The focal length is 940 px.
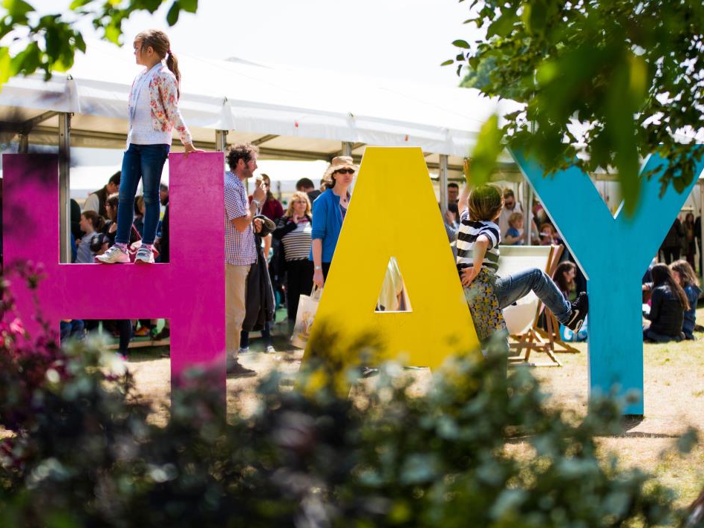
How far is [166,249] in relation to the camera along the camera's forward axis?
8.26 metres

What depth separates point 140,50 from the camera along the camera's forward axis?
562 cm

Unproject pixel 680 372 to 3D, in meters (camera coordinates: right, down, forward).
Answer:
(2.95, 0.97, 8.52)

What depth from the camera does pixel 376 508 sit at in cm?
149

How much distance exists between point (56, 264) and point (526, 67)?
256 cm

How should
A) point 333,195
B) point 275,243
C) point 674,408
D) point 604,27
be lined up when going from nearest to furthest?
point 604,27 < point 674,408 < point 333,195 < point 275,243

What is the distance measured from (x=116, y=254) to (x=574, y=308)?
9.30 feet

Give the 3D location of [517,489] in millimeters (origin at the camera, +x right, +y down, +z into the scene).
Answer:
(296, 403, 1686)

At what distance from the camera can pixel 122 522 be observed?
5.11 feet

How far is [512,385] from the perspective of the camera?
1999 millimetres

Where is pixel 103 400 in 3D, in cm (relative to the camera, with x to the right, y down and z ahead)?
(-50, 27, 187)

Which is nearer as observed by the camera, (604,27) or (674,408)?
(604,27)

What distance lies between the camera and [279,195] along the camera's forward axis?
16262 millimetres

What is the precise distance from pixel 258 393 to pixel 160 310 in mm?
3202

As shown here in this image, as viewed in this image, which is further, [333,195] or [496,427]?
[333,195]

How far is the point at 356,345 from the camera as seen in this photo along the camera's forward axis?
2014 mm

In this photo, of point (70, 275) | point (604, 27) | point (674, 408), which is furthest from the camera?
point (674, 408)

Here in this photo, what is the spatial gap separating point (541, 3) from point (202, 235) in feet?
10.8

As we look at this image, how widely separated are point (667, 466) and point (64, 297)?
121 inches

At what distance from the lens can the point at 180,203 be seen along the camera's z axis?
493cm

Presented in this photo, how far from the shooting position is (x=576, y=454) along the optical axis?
193 centimetres

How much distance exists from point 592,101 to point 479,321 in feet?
15.6

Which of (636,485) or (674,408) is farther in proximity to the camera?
(674,408)
